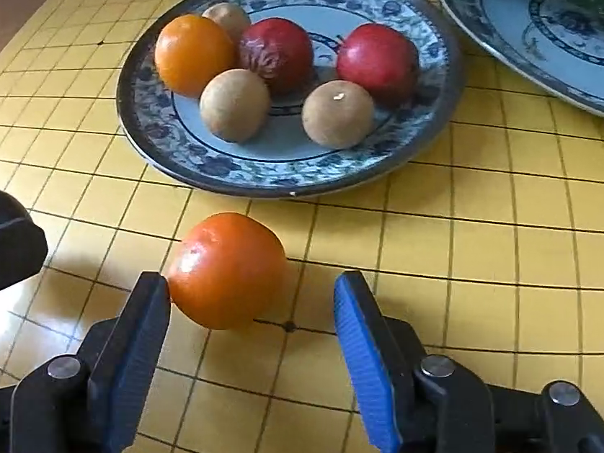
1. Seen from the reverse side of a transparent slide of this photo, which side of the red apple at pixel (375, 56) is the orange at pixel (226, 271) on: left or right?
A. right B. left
A
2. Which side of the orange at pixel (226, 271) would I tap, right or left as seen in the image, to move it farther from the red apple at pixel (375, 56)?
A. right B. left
A
